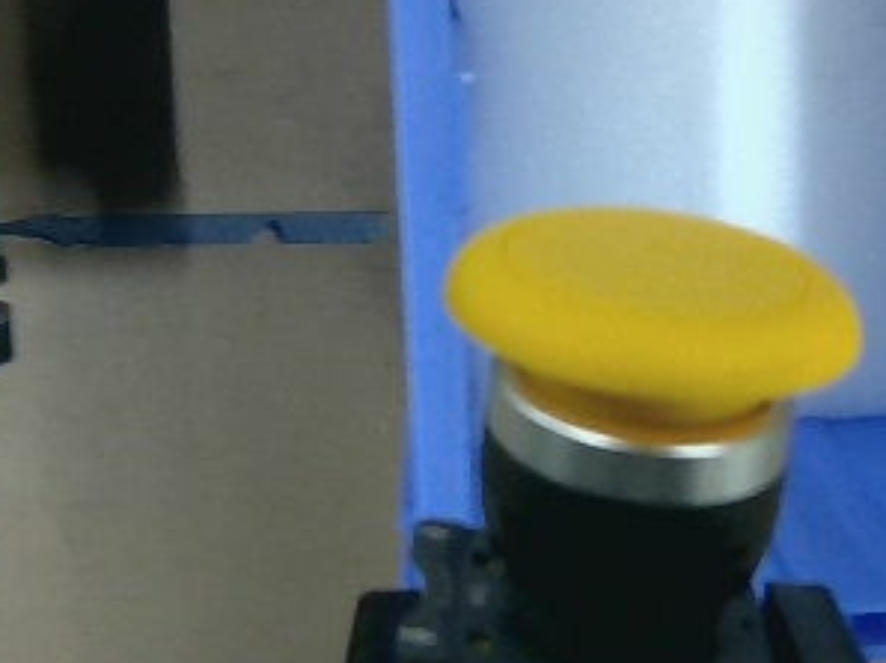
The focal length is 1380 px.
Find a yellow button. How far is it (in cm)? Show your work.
Location: (685, 319)
Endpoints: (449, 275), (857, 356)
Size in the image = sqrt((857 - 449)**2 + (356 - 275)**2) = 416 px
Physical size ~ 4.2 cm
Depth = focal length * physical size / size in the image = 1380 * 4.2 / 416 = 13.9 cm
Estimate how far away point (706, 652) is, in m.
0.139
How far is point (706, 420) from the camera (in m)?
0.134
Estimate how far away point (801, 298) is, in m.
0.140
